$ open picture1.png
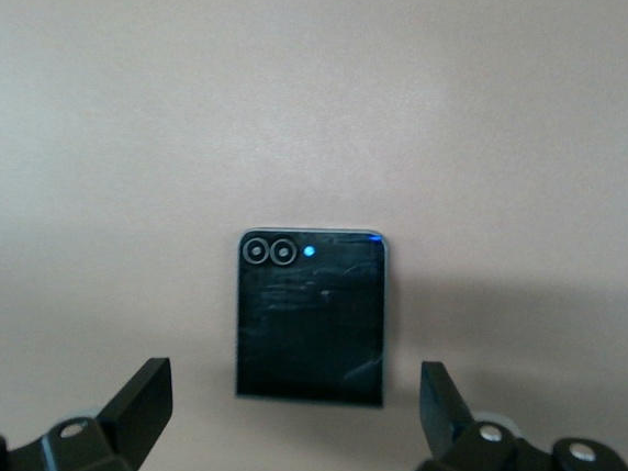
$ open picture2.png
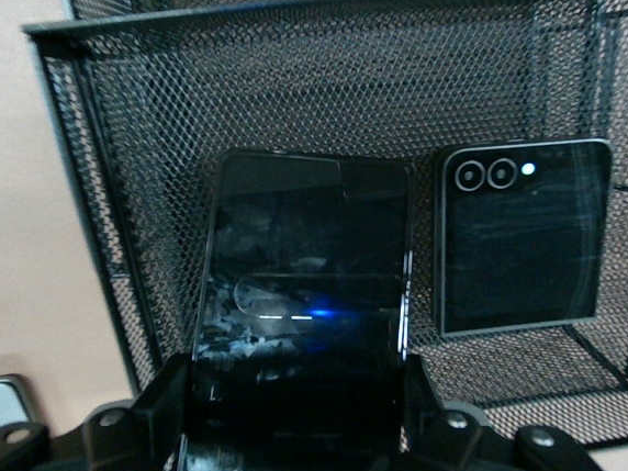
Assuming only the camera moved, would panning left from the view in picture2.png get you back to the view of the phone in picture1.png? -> no
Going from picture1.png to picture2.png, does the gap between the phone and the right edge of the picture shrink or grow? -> shrink
